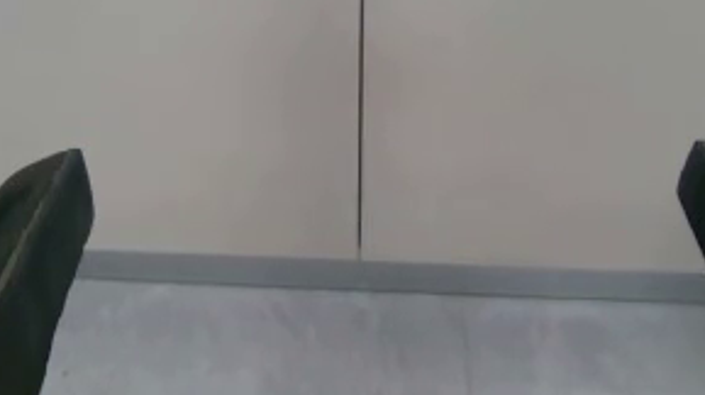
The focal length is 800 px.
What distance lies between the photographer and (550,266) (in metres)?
0.895

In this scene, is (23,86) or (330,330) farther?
(330,330)

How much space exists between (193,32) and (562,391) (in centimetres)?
57.2

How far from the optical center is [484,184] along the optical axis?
809 mm

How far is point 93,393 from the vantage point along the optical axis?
0.905 m

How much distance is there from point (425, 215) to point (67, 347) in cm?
46.7

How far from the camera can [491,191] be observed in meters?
0.818

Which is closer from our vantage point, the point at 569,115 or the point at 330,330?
the point at 569,115

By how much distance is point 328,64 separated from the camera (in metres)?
0.710

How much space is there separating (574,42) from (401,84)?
6.02 inches

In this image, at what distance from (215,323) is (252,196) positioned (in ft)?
0.769

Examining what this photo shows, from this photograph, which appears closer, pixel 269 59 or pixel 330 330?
pixel 269 59

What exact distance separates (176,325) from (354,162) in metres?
0.352

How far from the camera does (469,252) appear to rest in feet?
2.900

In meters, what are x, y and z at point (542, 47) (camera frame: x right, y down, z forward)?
(0.162, -0.129, 0.689)

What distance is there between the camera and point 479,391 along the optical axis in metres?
0.915

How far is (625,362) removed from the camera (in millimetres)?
944

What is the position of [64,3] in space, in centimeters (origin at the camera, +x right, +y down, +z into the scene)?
(-24.5, -16.5, 67.1)

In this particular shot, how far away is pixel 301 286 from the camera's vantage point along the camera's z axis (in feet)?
3.354

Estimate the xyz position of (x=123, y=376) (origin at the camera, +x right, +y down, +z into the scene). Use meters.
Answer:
(-0.270, 0.210, 0.924)

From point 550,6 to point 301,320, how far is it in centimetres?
50.9
